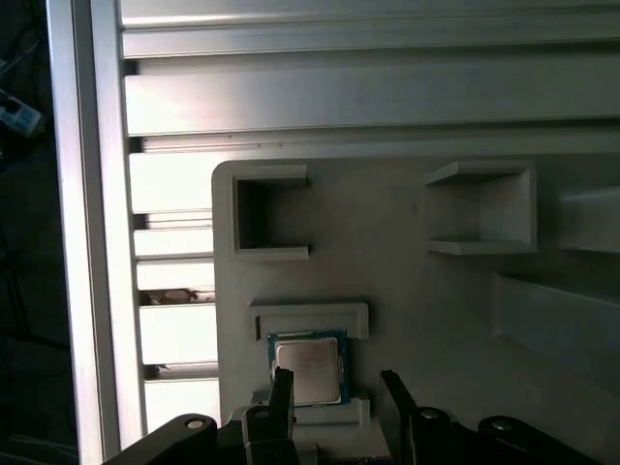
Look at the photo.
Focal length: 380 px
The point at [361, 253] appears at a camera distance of 0.193 metres.
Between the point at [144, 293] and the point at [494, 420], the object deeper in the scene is the point at [144, 293].
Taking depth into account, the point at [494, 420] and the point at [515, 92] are 0.167 metres apart.
